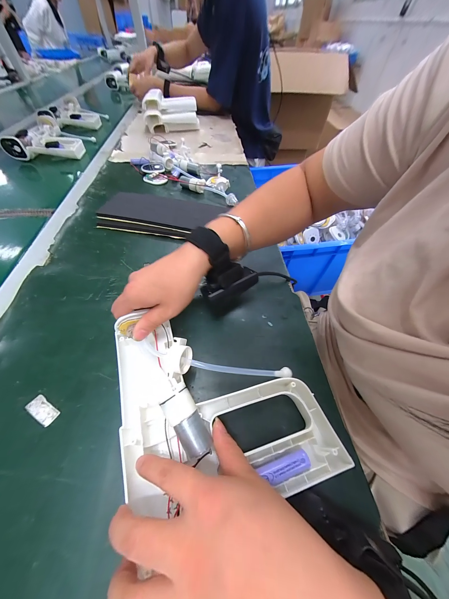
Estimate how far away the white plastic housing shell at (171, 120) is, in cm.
68.3
